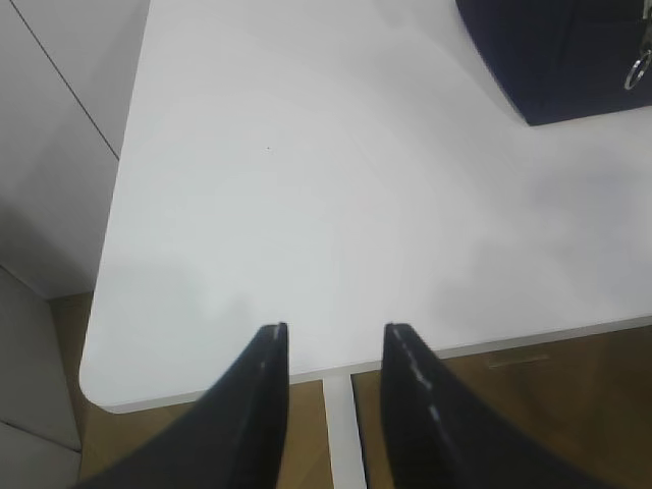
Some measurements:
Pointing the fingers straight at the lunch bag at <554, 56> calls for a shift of 164 mm right and 57 mm up.
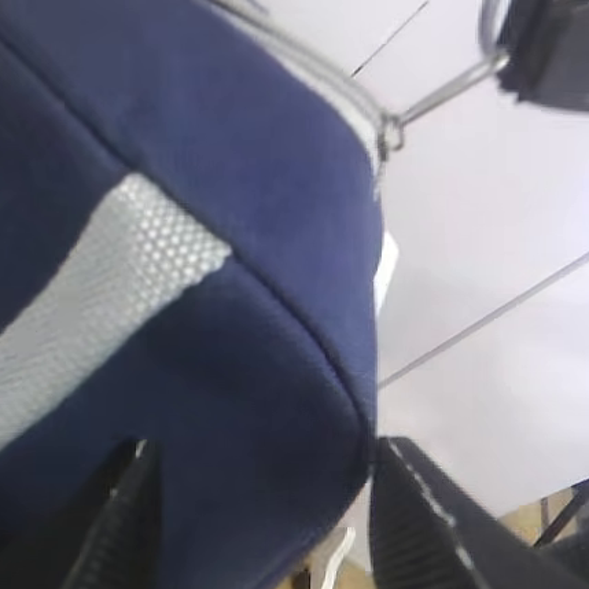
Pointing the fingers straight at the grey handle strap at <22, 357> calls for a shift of 44 mm left and 21 mm up.
